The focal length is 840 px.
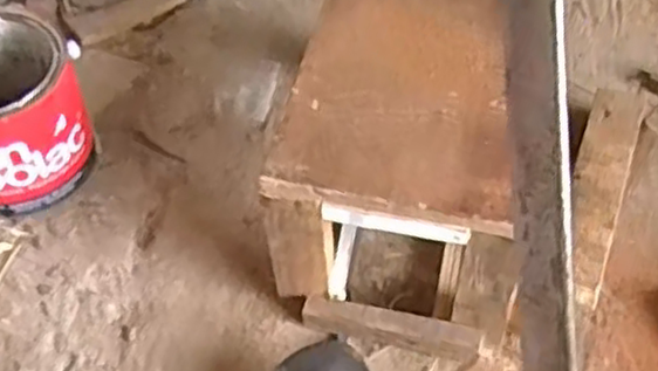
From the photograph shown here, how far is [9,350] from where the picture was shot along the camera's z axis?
2.722 ft

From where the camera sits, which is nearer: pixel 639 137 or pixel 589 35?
pixel 639 137

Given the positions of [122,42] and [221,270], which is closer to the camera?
[221,270]

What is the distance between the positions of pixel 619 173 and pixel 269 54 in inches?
18.02

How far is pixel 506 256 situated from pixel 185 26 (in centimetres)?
58.0

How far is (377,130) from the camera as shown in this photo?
2.300ft

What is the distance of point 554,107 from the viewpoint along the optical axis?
20.5 cm

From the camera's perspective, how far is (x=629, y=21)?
3.604 ft

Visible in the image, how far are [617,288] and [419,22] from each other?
346 mm

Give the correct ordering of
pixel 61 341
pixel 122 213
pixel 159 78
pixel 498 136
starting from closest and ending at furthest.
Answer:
pixel 498 136 → pixel 61 341 → pixel 122 213 → pixel 159 78

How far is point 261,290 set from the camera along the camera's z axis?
869 mm

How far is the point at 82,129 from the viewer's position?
89.1 cm

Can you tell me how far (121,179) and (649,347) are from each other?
1.924ft

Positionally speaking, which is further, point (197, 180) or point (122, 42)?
point (122, 42)

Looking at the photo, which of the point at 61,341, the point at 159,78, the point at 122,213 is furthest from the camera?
the point at 159,78

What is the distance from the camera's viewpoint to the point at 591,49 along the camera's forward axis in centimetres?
108.3

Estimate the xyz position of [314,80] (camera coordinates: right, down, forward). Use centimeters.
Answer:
(-1.2, -9.3, 73.8)

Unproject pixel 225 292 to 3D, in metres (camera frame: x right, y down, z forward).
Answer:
(-0.104, 0.107, 0.864)

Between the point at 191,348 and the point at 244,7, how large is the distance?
477 mm

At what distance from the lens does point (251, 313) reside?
2.775 ft

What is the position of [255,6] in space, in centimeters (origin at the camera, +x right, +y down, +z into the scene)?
(-9.5, -23.5, 110.1)

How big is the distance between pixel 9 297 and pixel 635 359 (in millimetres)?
619

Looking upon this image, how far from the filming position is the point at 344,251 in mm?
815
